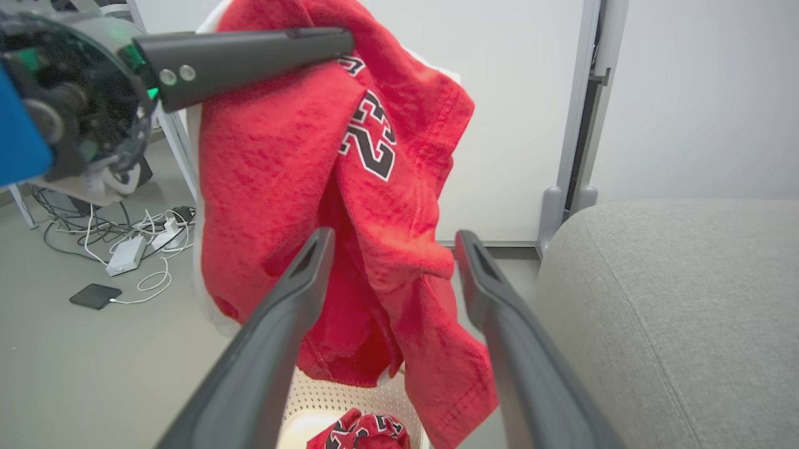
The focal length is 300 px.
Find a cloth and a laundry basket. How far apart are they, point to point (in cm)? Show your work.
Cloth: at (328, 141), depth ≈ 11.3 cm
Laundry basket: at (320, 401), depth ≈ 52.3 cm
Difference across the image ≈ 36.2 cm
Depth difference = 52.3 - 11.3 = 41.0 cm
Total distance = √(difference across the image² + depth difference²) = √(36.2² + 41.0²) = 54.7 cm
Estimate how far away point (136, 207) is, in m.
1.489
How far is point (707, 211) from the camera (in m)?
0.381
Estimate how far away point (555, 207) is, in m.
0.760
